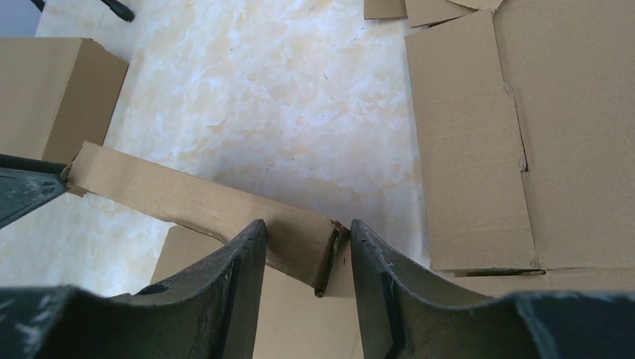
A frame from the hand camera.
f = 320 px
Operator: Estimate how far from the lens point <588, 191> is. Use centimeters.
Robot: Roughly 19.0 centimeters from the viewpoint.
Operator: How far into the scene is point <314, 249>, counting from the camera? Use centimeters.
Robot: About 14.2 centimeters from the camera.
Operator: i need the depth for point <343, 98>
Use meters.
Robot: Close to 0.297 meters.
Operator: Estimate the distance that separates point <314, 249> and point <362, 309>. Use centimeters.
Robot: Approximately 3.6 centimeters.
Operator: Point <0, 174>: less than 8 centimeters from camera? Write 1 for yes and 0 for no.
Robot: 0
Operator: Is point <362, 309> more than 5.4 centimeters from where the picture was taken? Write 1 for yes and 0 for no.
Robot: 1
